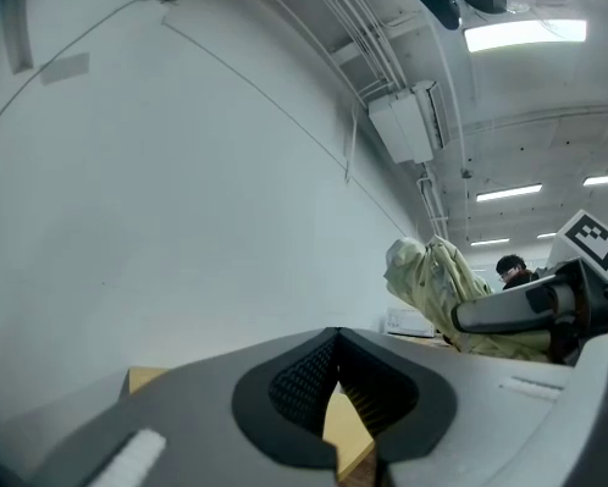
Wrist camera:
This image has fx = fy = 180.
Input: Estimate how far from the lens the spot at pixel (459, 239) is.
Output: 4704 millimeters
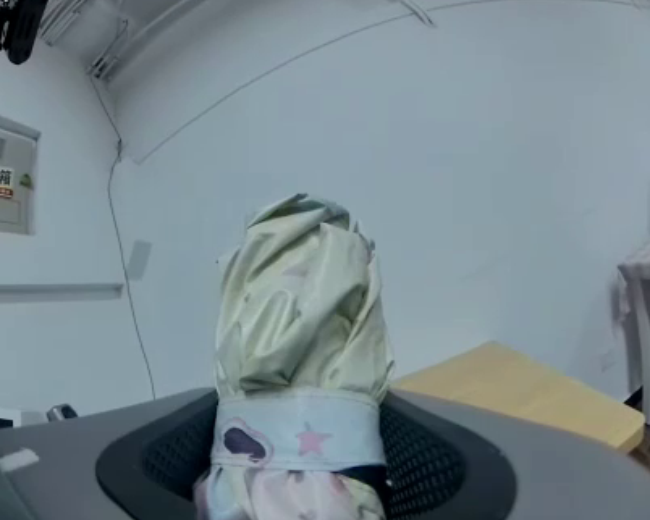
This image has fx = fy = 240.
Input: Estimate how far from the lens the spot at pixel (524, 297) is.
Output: 718 millimeters
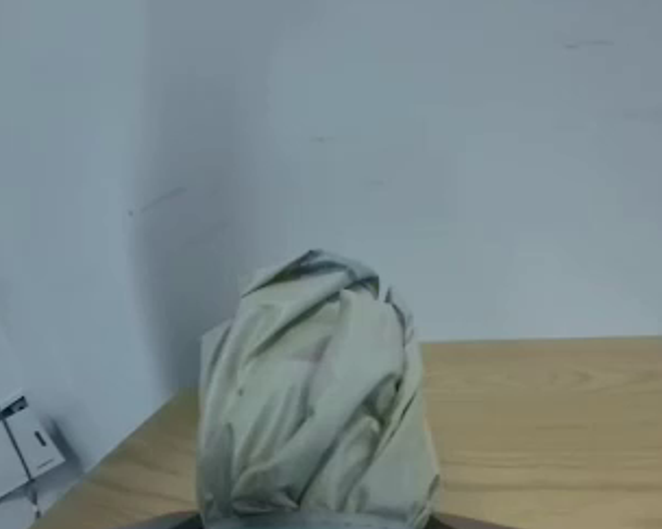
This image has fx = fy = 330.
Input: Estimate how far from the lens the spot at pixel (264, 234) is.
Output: 416 millimeters
